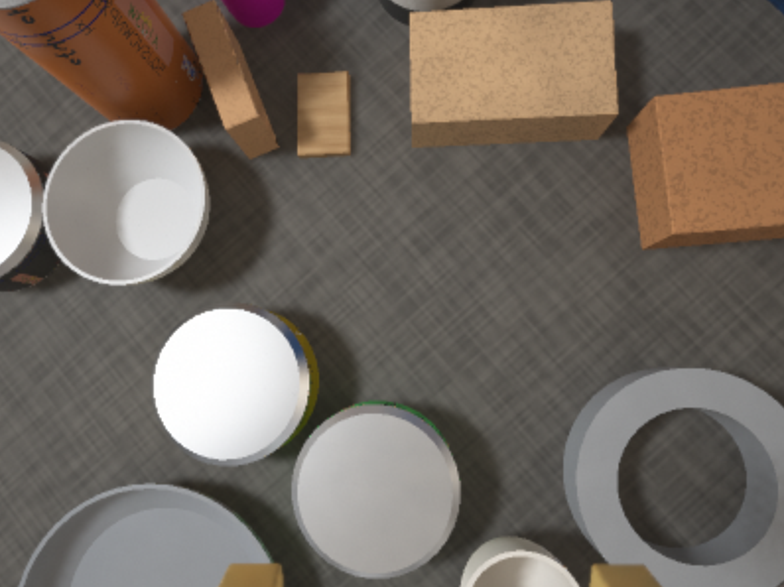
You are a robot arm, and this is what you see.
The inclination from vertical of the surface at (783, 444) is 90°.
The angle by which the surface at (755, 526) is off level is 89°.
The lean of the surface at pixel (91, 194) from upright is 34°.
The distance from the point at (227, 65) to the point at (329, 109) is 0.06 m.
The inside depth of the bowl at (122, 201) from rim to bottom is 0.03 m.
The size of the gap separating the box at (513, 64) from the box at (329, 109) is 0.04 m.
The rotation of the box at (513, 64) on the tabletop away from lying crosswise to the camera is 1°.
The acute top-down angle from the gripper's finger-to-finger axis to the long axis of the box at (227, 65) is 68°.
